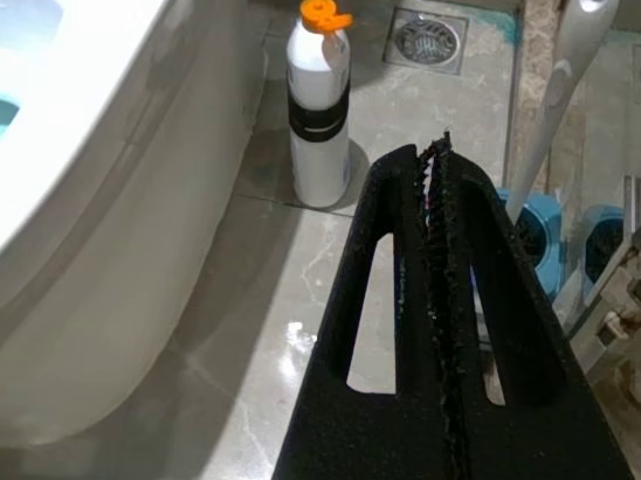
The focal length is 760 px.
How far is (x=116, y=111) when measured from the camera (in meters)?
0.426

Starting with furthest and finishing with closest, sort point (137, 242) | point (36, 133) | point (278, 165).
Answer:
point (278, 165) → point (137, 242) → point (36, 133)

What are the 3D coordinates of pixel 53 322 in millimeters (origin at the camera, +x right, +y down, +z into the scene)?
(-202, 63, 582)

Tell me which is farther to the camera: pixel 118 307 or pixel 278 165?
pixel 278 165

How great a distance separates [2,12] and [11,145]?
22.7 cm

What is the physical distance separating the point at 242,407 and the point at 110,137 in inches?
14.92

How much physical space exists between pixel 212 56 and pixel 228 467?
1.261 feet

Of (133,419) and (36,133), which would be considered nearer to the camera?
(36,133)

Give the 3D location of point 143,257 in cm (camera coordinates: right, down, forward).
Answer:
(-15.6, 1.5, 67.3)

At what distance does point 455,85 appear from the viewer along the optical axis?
3.052ft

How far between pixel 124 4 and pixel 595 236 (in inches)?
13.69

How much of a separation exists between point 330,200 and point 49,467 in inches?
15.05

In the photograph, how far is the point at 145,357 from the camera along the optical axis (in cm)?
73.3

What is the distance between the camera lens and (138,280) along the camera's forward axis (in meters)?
0.676

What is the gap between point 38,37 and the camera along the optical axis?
1.855 feet

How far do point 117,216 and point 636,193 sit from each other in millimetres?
380

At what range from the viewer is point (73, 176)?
0.403m

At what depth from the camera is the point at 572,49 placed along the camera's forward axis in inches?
17.00

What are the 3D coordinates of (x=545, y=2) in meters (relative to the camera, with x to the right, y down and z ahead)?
(0.283, -0.298, 0.928)

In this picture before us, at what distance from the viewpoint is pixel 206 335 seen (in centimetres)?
77.2

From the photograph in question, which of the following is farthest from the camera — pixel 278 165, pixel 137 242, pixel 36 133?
pixel 278 165

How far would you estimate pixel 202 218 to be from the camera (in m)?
0.777
